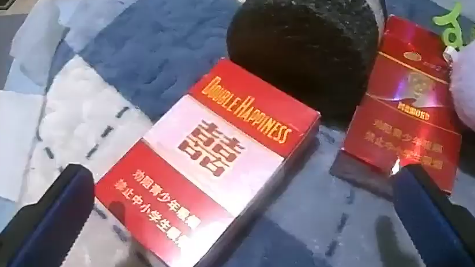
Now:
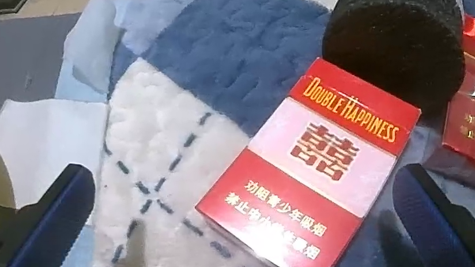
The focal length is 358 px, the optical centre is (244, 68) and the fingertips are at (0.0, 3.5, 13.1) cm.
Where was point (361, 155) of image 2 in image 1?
[246, 154]
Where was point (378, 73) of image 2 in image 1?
[280, 74]
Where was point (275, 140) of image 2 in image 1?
[166, 134]
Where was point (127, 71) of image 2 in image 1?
[64, 67]
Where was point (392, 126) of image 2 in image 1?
[285, 127]
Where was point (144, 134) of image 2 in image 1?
[70, 124]
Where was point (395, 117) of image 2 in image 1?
[289, 119]
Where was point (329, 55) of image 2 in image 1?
[233, 55]
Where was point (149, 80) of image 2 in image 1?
[81, 75]
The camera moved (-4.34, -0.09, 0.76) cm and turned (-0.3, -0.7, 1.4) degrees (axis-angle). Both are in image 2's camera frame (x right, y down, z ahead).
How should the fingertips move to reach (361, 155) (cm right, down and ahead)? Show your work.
Same point in image 1: (246, 154)
Lens distortion: small
Without the rotation = (246, 154) rotated by (0.3, 0.7, -1.4) degrees = (252, 152)
Parallax in x = 252 − 361 = -109 px
Pixels from centre = 252 − 244 = 8 px
Depth = (focal length × move right − pixels from centre × move ahead) ÷ parallax = (358 × (-4.34) − 8 × 0.76) ÷ (-109) = (-1553.72 − 6.08) ÷ (-109) = -1559.8 ÷ (-109) = 14.3 cm
Right of the camera ≈ 5.0 cm
Down from the camera ≈ 3.7 cm
From the fingertips = (right, down, depth) − fingertips = (5.0, 3.7, 14.3) − (0.0, 3.5, 13.1) = (5.0, 0.2, 1.2) cm
Between the fingers? maybe
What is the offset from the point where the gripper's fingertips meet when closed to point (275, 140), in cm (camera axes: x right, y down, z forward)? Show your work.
Same point in image 1: (166, 134)
Lens distortion: small
Without the rotation = (166, 134) rotated by (0.3, 0.7, -1.4) degrees = (172, 134)
Parallax in x = 172 − 275 = -103 px
Pixels from centre = 172 − 244 = -72 px
Depth = (focal length × move right − pixels from centre × move ahead) ÷ parallax = (358 × (-4.34) − (-72) × 0.76) ÷ (-103) = (-1553.72 − (-54.72)) ÷ (-103) = -1499 ÷ (-103) = 14.6 cm
Right of the camera = (x − centre x) × depth ÷ focal length = (275 − 244) × 14.6 ÷ 358 = 1.3 cm
Down from the camera = (y − centre y) × depth ÷ focal length = (140 − 68) × 14.6 ÷ 358 = 2.9 cm
From the fingertips = (right, down, depth) − fingertips = (1.3, 2.9, 14.6) − (0.0, 3.5, 13.1) = (1.3, -0.6, 1.5) cm
Between the fingers? no
